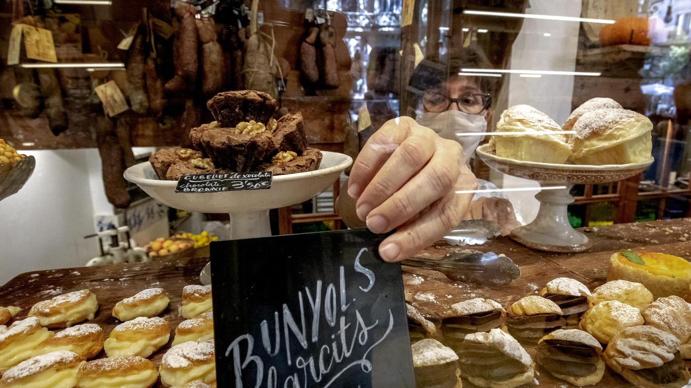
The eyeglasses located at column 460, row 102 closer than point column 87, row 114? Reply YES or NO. NO
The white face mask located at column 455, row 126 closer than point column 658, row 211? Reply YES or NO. YES
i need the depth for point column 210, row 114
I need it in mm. About 871 millimeters from the camera.
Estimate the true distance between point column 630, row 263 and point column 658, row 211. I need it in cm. approx 39.4 centimeters
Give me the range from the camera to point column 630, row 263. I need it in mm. Maybe 957 millimeters.
